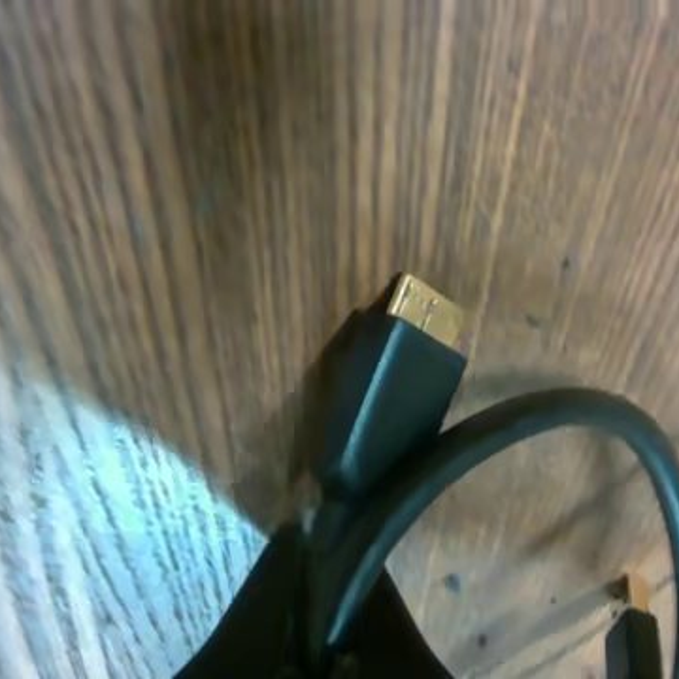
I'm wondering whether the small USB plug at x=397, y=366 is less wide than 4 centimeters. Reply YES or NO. YES.
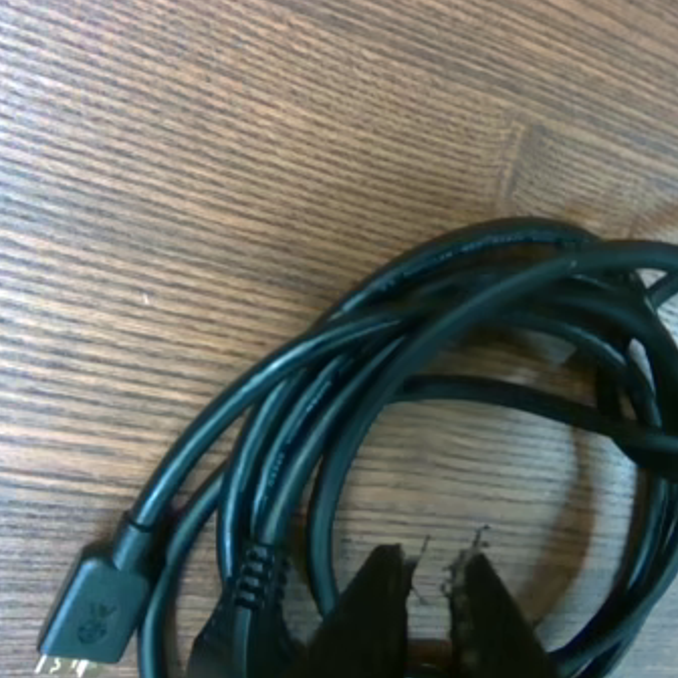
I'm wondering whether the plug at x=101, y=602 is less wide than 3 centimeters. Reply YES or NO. YES.
